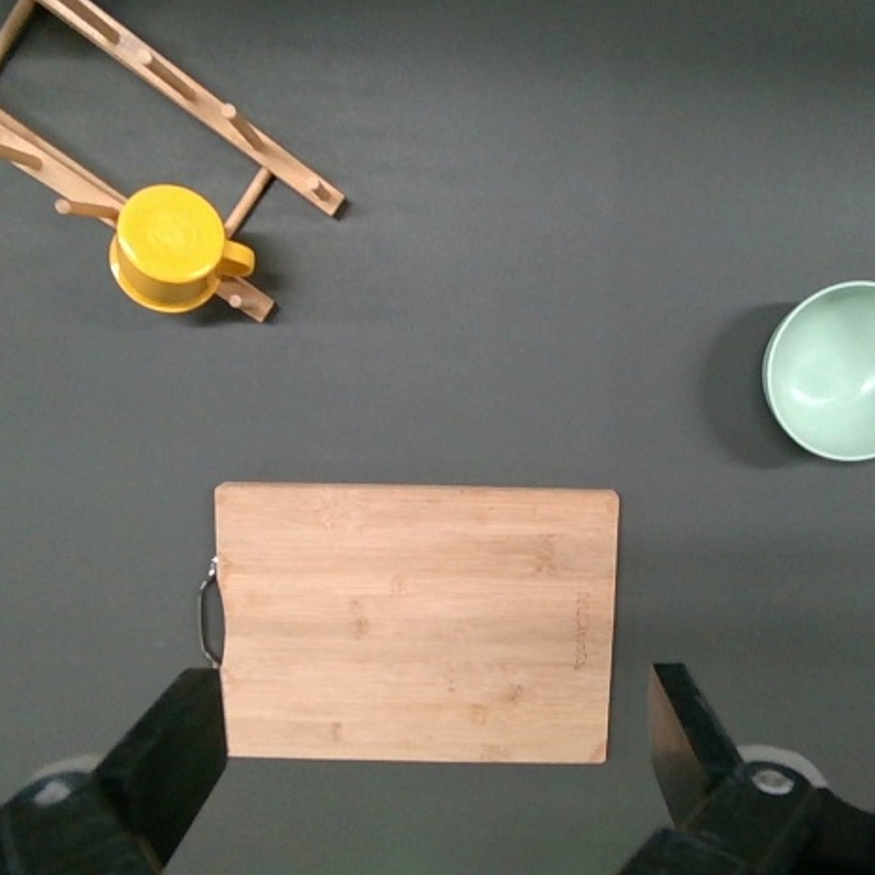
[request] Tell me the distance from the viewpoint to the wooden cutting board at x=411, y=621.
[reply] Close to 0.612 m.
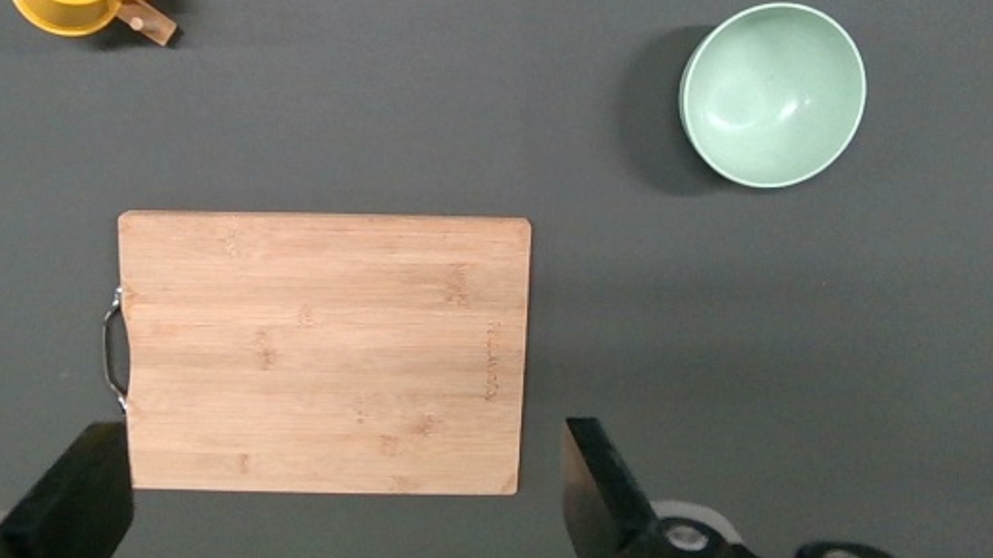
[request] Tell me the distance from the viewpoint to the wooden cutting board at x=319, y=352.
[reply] Close to 0.611 m.
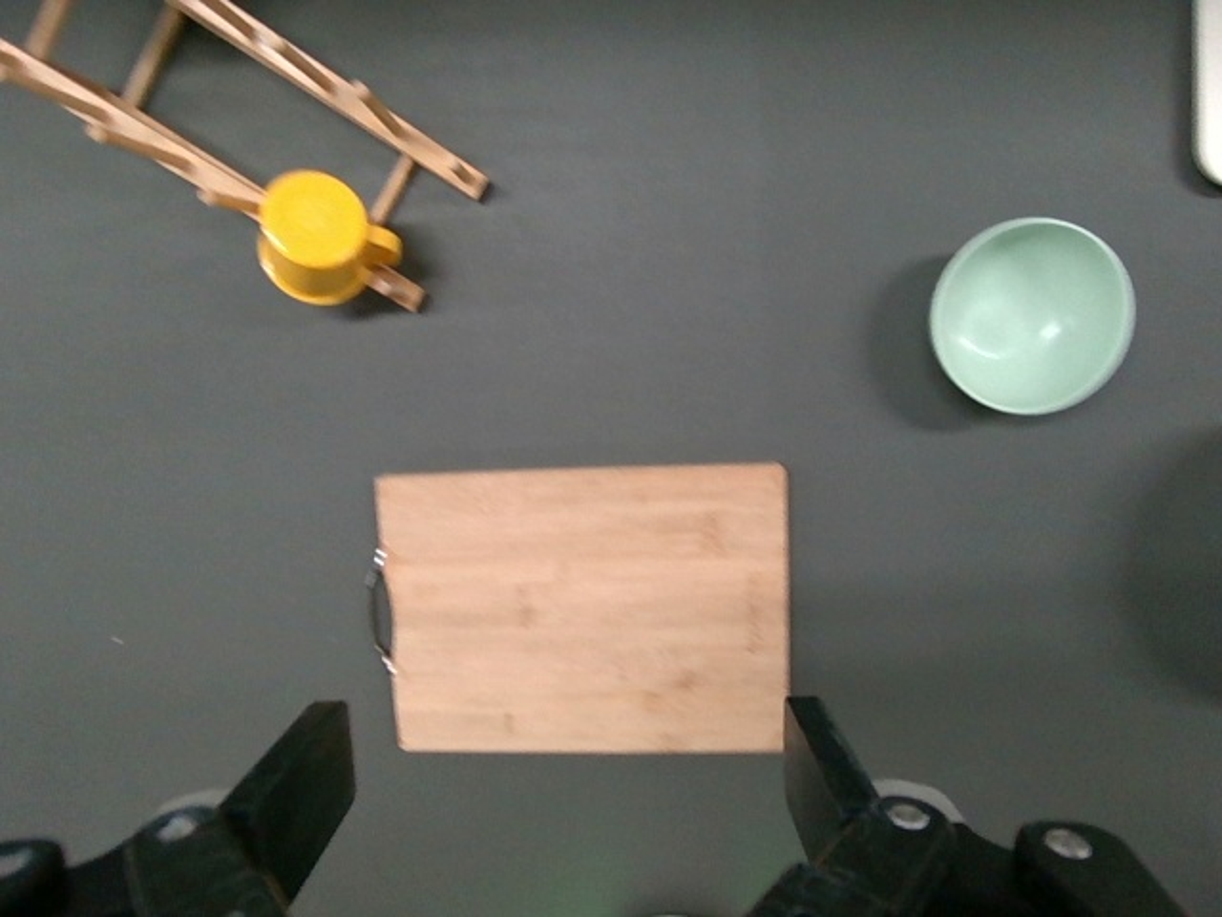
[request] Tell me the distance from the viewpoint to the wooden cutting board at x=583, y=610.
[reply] Close to 0.609 m.
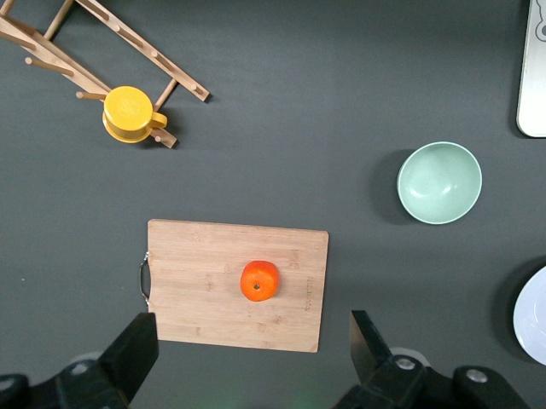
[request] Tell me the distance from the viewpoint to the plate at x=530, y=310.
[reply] Close to 0.597 m.
